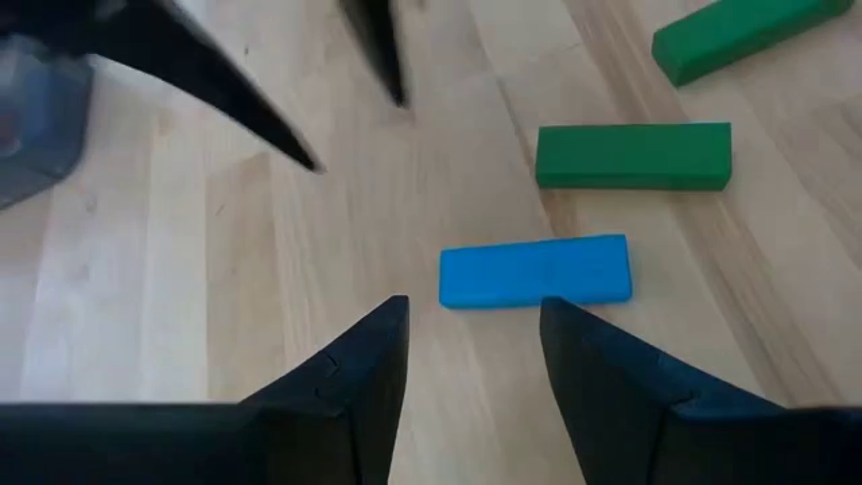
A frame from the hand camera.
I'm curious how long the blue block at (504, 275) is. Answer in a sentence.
Measured end to end, the blue block at (504, 275) is approximately 0.074 metres.

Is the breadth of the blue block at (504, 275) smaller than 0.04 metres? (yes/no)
yes

